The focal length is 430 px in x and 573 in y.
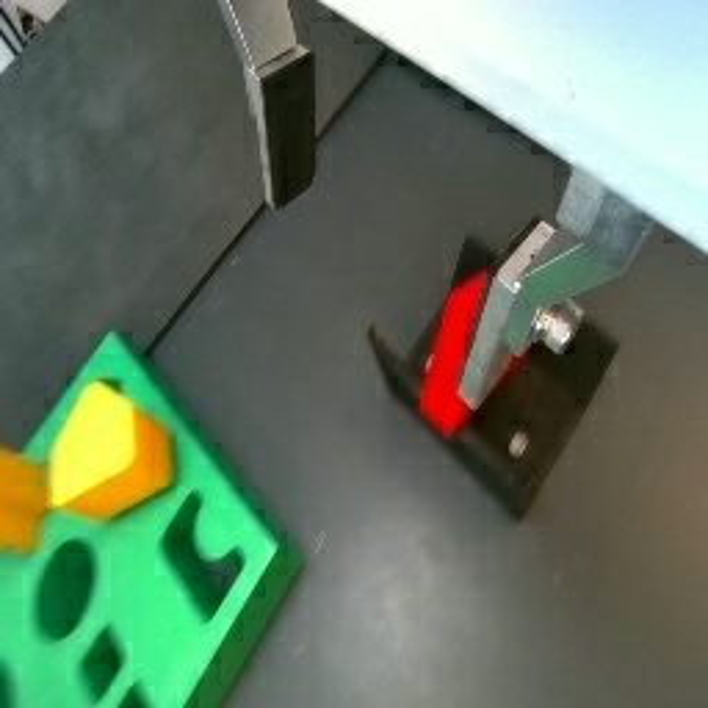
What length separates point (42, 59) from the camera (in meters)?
0.38

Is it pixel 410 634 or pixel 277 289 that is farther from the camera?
pixel 277 289

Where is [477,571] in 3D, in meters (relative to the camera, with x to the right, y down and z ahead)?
(0.088, 0.108, 0.288)

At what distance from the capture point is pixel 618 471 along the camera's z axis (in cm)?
28.5

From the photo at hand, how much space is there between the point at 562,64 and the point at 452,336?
0.569ft

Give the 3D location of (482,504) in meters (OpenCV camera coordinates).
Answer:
(0.096, 0.077, 0.302)

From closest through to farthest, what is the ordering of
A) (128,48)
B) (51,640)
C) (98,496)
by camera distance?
(98,496) < (51,640) < (128,48)

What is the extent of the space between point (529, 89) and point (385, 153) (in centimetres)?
38.4

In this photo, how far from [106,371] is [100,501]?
0.369ft

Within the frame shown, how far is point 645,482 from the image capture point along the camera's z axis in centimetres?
27.8

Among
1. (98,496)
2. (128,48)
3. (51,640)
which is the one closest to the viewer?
(98,496)

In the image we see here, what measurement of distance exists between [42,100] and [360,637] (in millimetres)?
426

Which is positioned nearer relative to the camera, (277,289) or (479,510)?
(479,510)

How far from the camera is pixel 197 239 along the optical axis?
0.43 m

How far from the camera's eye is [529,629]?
0.27m

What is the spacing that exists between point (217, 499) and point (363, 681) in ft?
0.44

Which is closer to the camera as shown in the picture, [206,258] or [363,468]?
[363,468]

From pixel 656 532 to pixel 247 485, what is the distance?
28.9 centimetres

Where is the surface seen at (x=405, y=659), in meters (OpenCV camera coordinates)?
(0.039, 0.149, 0.283)

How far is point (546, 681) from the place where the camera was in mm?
258

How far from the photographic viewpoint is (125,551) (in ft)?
1.01

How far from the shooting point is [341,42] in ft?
1.50

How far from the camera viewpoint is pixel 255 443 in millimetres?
367
